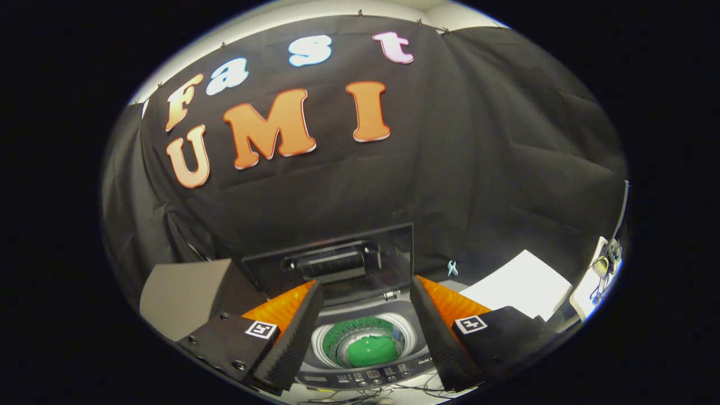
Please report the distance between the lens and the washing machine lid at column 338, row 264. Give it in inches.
13.7 inches
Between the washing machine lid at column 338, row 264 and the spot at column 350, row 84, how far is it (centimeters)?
77.9 centimeters
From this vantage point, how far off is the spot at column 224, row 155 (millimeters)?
623 millimeters
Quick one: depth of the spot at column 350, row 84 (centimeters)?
60.4 centimeters
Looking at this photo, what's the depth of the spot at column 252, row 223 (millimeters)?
809 millimeters
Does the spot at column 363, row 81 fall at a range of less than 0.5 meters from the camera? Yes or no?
No
